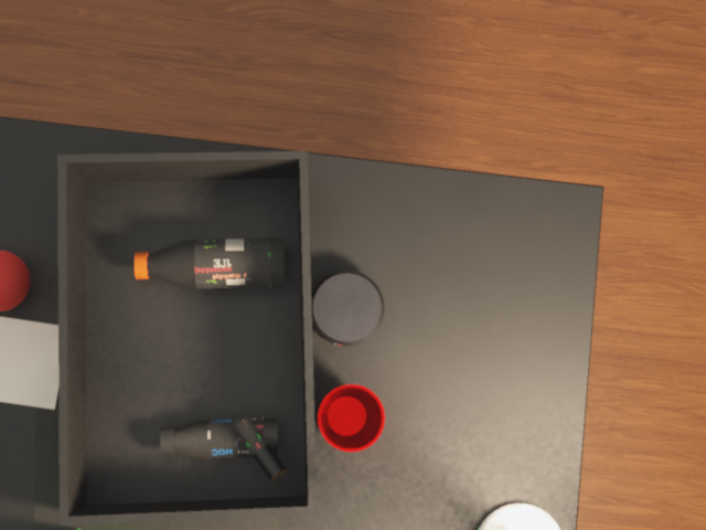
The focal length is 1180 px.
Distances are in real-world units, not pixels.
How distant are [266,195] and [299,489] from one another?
1.105 feet

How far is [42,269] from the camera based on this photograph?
1.346 m

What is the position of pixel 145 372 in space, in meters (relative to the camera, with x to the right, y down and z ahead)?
(-0.234, 0.121, 1.339)

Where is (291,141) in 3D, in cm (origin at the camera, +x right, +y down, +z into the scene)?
(-11.4, -22.9, 220.8)

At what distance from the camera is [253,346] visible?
1.350m

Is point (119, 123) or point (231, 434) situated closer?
point (231, 434)

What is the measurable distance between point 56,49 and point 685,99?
1193 millimetres

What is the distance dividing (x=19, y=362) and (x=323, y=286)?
350 mm

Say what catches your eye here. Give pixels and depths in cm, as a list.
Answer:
- cup [351,417]: 134.8 cm
- tile [18,362]: 133.1 cm
- can [346,308]: 132.9 cm
- battery [259,448]: 127.3 cm

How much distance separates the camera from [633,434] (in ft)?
7.198

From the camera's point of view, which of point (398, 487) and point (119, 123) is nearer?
point (398, 487)

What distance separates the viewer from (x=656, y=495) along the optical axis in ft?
7.170

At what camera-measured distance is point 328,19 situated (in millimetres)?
2237

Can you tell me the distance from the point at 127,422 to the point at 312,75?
3.455 ft

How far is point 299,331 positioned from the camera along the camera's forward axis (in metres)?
1.355

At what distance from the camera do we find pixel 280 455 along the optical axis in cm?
133.9

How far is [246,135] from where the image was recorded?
2.204 metres
